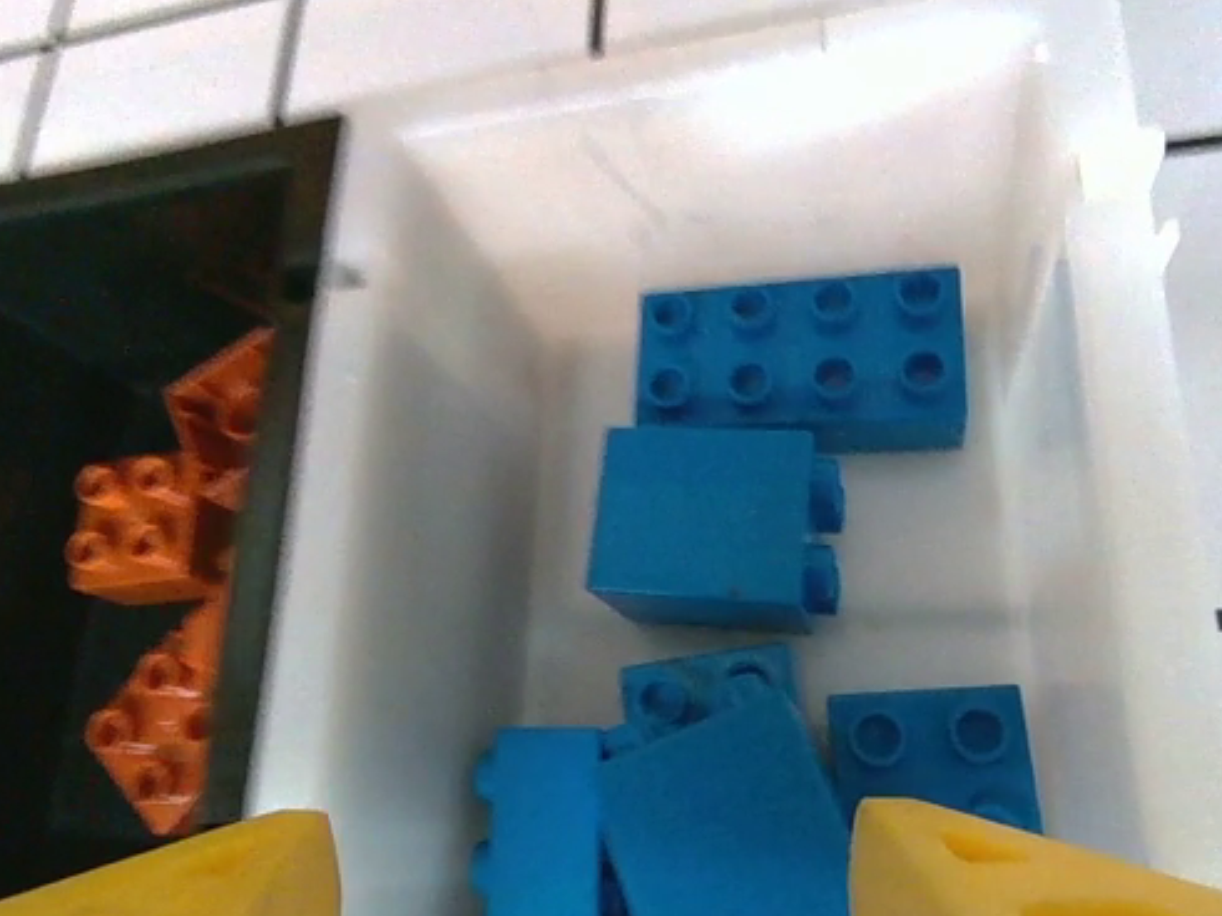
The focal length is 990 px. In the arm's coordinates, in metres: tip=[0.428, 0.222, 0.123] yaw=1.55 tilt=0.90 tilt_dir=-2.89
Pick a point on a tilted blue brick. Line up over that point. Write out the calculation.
Tilted blue brick: at (727, 859)
Going straight down, the gripper lands at: (696, 869)
Error right in the picture ≈ 0.005 m
Error up in the picture ≈ 0.001 m
Picture right, in the arm's axes = (cos(yaw), sin(yaw)) = (cos(1.55), sin(1.55)) = (0.021, 1.000)
Picture up, in the arm's axes = (-sin(yaw), cos(yaw)) = (-1.000, 0.021)
Move = error right · picture right + error up · picture up = 0.005 · (0.021, 1.000) + 0.001 · (-1.000, 0.021) = (-0.001, 0.005) m
Goal = tip + move = (0.428, 0.222) + (-0.001, 0.005) = (0.427, 0.227) m
Length of the move = √((-0.001)² + 0.005²) = 0.005 m
Lined up already (within 0.02 m)? 0.005 < 0.02, so yes
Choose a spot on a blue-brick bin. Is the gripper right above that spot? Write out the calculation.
Blue-brick bin: at (494, 262)
Going straight down, the gripper lands at: (696, 869)
Error right in the picture ≈ -0.035 m
Error up in the picture ≈ 0.114 m
Picture right, in the arm's axes = (cos(yaw), sin(yaw)) = (cos(1.55), sin(1.55)) = (0.021, 1.000)
Picture up, in the arm's axes = (-sin(yaw), cos(yaw)) = (-1.000, 0.021)
Move = error right · picture right + error up · picture up = -0.035 · (0.021, 1.000) + 0.114 · (-1.000, 0.021) = (-0.115, -0.033) m
Goal = tip + move = (0.428, 0.222) + (-0.115, -0.033) = (0.313, 0.189) m
Length of the move = √((-0.115)² + (-0.033)²) = 0.120 m
Lined up (within 0.02 m)? 0.120 ≥ 0.02, so no
